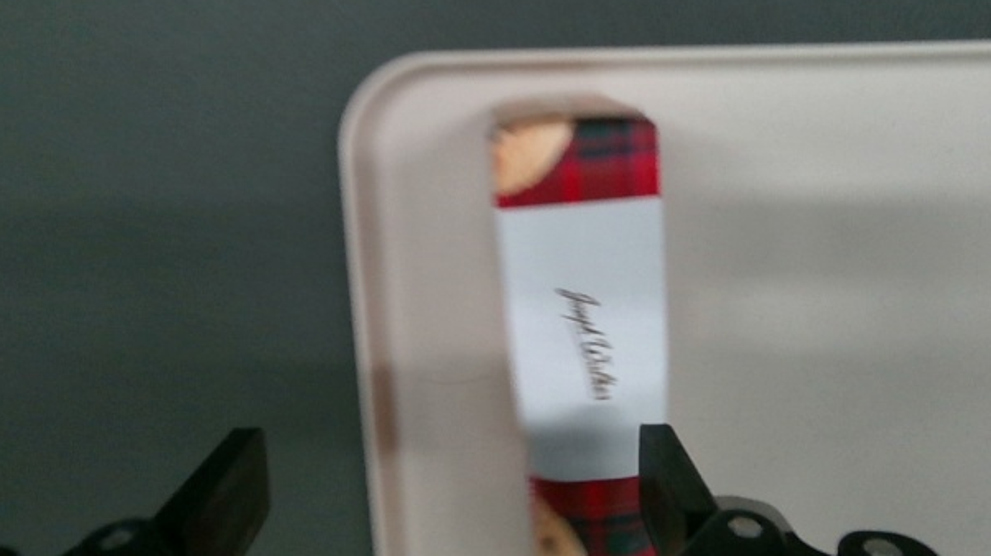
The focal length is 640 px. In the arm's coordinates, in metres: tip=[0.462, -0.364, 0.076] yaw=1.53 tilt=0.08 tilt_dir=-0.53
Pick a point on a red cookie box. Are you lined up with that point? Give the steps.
Red cookie box: pixel (583, 298)
Going straight down, the gripper lands at: (468, 315)
Gap right in the picture ≈ 0.036 m
Gap up in the picture ≈ 0.030 m
Picture right, in the arm's axes = (cos(yaw), sin(yaw)) = (cos(1.53), sin(1.53)) = (0.041, 0.999)
Picture up, in the arm's axes = (-sin(yaw), cos(yaw)) = (-0.999, 0.041)
Move = gap right × picture right + gap up × picture up = 0.036 × (0.041, 0.999) + 0.030 × (-0.999, 0.041) = (-0.028, 0.037) m
Goal = tip + move = (0.462, -0.364) + (-0.028, 0.037) = (0.434, -0.327) m
Distance to move = √((-0.028)² + 0.037²) = 0.046 m
Lined up (within 0.02 m)? 0.046 ≥ 0.02, so no
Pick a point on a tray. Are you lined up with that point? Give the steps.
Tray: pixel (853, 232)
Going straight down, the gripper lands at: (468, 315)
Gap right in the picture ≈ 0.139 m
Gap up in the picture ≈ 0.033 m
Picture right, in the arm's axes = (cos(yaw), sin(yaw)) = (cos(1.53), sin(1.53)) = (0.041, 0.999)
Picture up, in the arm's axes = (-sin(yaw), cos(yaw)) = (-0.999, 0.041)
Move = gap right × picture right + gap up × picture up = 0.139 × (0.041, 0.999) + 0.033 × (-0.999, 0.041) = (-0.027, 0.140) m
Goal = tip + move = (0.462, -0.364) + (-0.027, 0.140) = (0.435, -0.224) m
Distance to move = √((-0.027)² + 0.140²) = 0.143 m
Lined up (within 0.02 m)? 0.143 ≥ 0.02, so no
